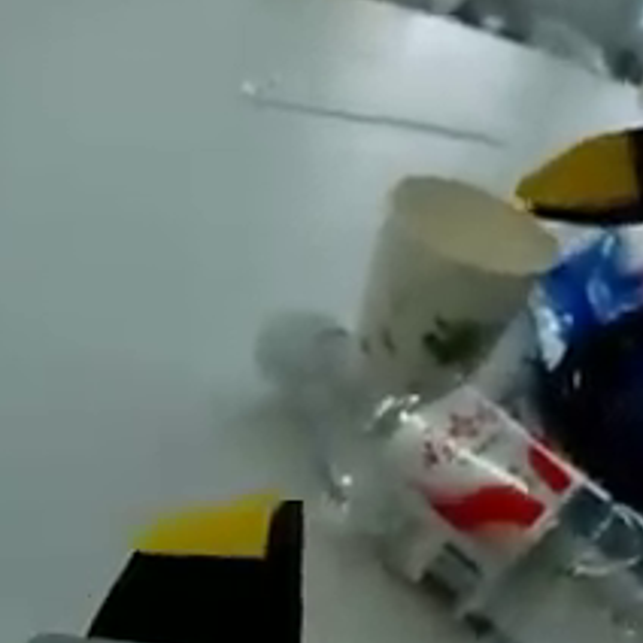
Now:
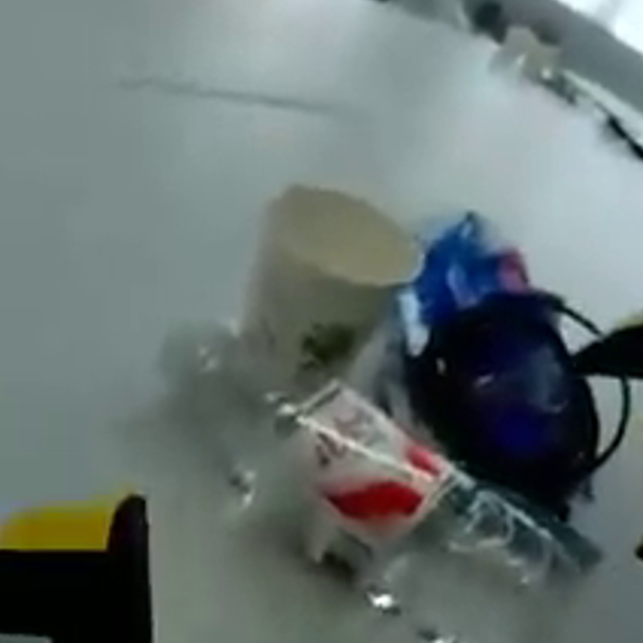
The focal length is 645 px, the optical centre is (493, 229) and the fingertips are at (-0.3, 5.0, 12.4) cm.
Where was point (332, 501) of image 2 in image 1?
[439, 512]
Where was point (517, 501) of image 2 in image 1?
out of view
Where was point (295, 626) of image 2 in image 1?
out of view
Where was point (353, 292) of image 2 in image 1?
[483, 281]
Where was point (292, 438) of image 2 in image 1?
[395, 441]
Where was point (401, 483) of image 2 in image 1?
[524, 491]
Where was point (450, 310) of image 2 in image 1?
[589, 324]
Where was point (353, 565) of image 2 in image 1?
[455, 587]
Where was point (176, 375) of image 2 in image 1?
[278, 371]
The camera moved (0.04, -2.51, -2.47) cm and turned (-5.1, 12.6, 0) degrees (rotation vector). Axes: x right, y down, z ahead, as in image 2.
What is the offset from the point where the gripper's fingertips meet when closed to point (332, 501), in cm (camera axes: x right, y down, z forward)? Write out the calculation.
Same point in image 1: (439, 512)
Lens distortion: too large to triangulate
Depth ≈ 18.5 cm
Right of the camera ≈ -5.1 cm
Down from the camera ≈ 8.5 cm
From the fingertips = (right, down, depth) - fingertips = (-5.1, 8.5, 18.5) - (-0.3, 5.0, 12.4) = (-4.8, 3.5, 6.1) cm
Would closing now pinch that exact spot? no
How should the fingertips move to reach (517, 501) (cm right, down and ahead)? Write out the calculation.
Same point in image 1: out of view, so can't triangulate
Depth ≈ 25.7 cm
Right of the camera ≈ 1.0 cm
Down from the camera ≈ 11.6 cm
From the fingertips = (right, down, depth) - fingertips = (1.0, 11.6, 25.7) - (-0.3, 5.0, 12.4) = (1.3, 6.6, 13.3) cm
Would closing now pinch that exact spot? no
